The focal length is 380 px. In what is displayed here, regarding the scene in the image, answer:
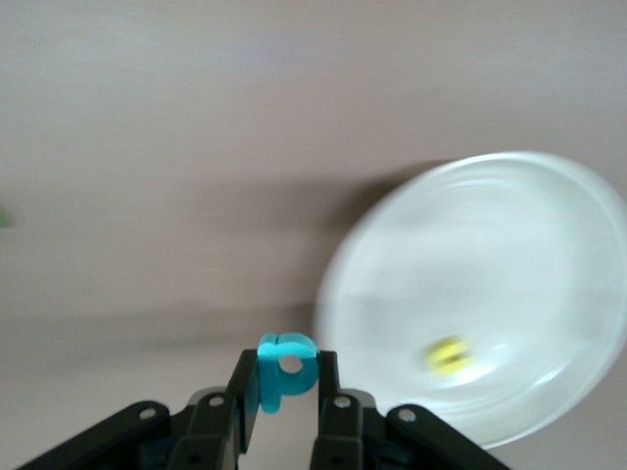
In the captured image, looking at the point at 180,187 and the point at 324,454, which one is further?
the point at 180,187

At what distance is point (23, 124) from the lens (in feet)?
0.631

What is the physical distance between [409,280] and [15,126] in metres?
0.234

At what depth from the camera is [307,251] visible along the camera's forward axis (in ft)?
0.753

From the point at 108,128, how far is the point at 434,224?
190mm

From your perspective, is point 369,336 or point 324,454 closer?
point 324,454

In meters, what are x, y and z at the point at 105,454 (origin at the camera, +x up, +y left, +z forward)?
(-0.055, 0.053, 0.094)

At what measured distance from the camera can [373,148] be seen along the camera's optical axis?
21.8 cm

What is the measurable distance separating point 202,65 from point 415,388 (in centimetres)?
24.1

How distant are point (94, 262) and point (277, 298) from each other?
10.7 cm

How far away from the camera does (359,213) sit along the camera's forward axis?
0.227 meters

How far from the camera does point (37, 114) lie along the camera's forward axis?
0.192 meters

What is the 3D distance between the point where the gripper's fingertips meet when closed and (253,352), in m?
0.021

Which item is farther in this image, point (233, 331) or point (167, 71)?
point (233, 331)

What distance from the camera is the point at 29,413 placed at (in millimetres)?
235

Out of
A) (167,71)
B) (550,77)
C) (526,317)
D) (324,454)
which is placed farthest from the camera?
(526,317)

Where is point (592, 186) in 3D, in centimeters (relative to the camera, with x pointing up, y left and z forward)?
(2.9, -16.0, 21.7)

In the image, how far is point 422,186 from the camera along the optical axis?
0.207m

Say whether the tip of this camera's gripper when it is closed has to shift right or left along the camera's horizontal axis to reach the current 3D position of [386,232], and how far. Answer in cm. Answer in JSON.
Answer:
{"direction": "right", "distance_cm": 5.2}

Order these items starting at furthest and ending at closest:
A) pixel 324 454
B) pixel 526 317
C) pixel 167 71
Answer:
1. pixel 526 317
2. pixel 167 71
3. pixel 324 454

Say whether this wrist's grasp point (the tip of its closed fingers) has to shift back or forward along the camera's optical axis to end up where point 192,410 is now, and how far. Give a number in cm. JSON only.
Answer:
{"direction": "back", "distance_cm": 4.4}

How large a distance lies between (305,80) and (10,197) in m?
0.170

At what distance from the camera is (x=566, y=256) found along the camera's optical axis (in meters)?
0.245

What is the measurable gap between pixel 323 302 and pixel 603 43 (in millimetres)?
225

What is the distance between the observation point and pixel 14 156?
196 mm

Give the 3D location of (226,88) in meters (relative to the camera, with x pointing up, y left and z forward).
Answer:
(0.079, 0.047, 0.201)

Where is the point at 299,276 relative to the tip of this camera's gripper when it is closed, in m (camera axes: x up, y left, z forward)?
(0.035, -0.001, 0.069)
